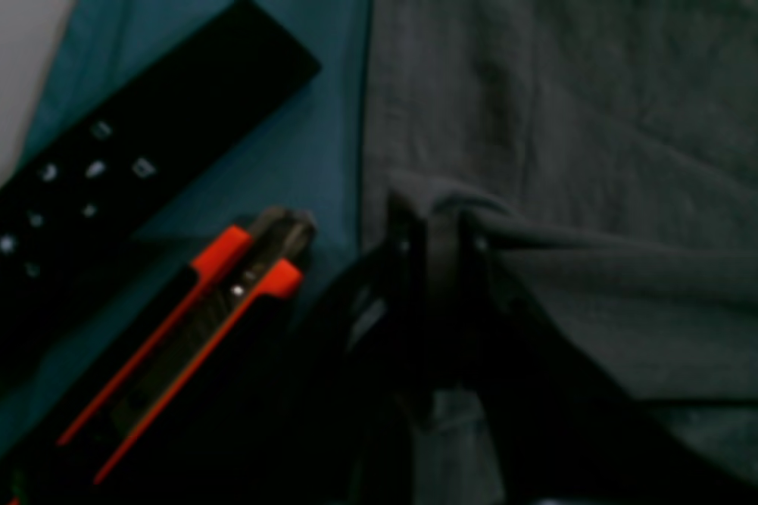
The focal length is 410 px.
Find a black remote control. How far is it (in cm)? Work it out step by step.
Location: (94, 189)
Edge pixels: (59, 136), (144, 221)
Apparent size = √((144 − 59)² + (221 − 136)²) = 120 px
Actual size ≈ 3.9 cm
Distance from the camera = focal length × actual size / apparent size = 410 × 3.9 / 120 = 13.3 cm
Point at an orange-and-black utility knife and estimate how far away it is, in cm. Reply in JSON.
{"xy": [192, 332], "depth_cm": 12.3}
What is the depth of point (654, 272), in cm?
14.4
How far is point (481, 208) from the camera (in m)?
0.144
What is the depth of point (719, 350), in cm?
14.6
